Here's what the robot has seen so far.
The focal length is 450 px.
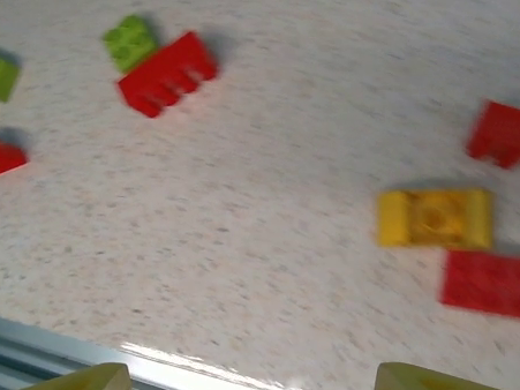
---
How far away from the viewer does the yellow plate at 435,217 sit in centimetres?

24.5

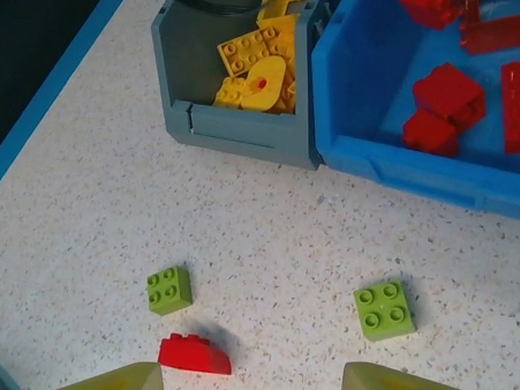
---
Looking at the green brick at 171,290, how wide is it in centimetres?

3.8

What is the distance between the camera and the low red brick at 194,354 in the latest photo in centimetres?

32.7

